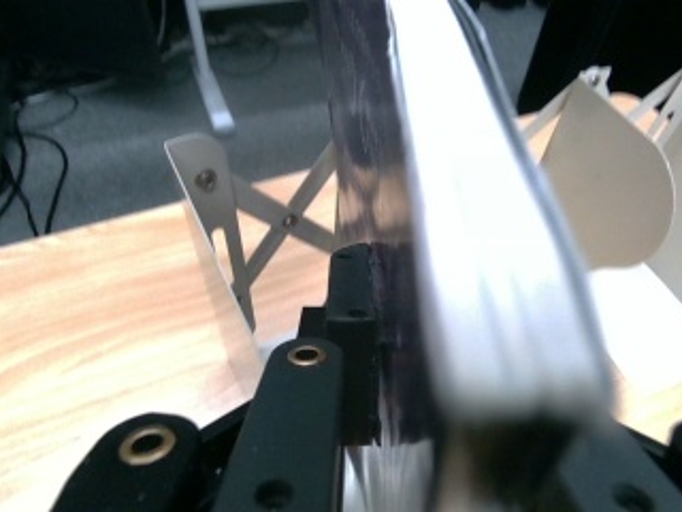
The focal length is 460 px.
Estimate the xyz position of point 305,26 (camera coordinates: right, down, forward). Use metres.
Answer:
(-0.152, -0.994, 2.002)

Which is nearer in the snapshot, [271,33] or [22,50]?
[22,50]

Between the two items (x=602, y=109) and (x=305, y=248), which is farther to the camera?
(x=305, y=248)

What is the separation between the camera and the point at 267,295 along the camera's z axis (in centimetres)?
34.1

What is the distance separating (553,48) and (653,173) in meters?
1.231

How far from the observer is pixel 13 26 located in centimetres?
149.0

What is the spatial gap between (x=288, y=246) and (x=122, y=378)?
15.1cm

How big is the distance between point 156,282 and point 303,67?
5.366 feet

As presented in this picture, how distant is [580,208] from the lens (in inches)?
11.26

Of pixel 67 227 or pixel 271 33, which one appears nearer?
pixel 67 227

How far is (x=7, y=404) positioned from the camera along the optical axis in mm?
282

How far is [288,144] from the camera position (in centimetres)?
148.7

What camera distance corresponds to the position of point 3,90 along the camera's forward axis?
1453mm

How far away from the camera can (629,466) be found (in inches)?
2.12

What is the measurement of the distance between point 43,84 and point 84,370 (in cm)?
174.9

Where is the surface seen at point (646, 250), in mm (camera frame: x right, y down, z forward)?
(164, -3, 246)

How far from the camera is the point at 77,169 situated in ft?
4.495

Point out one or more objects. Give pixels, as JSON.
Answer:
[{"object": "book", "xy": [486, 265]}]
